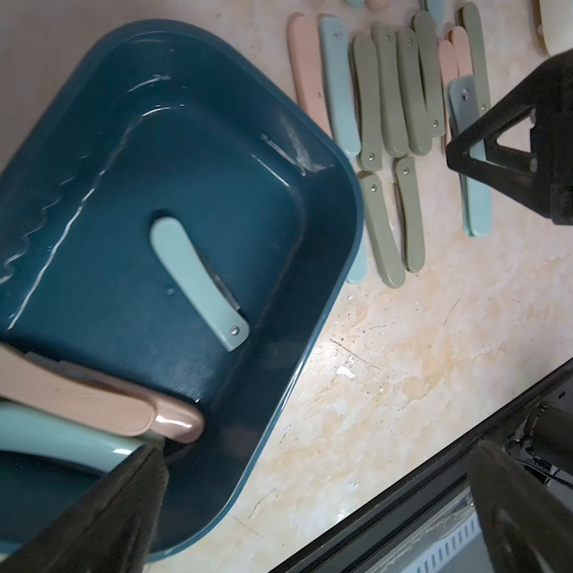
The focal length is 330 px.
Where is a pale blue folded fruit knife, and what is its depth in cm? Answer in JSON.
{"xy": [198, 282], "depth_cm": 21.9}
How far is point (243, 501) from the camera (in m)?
0.264
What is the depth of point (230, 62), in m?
0.165
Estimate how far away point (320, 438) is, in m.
0.293
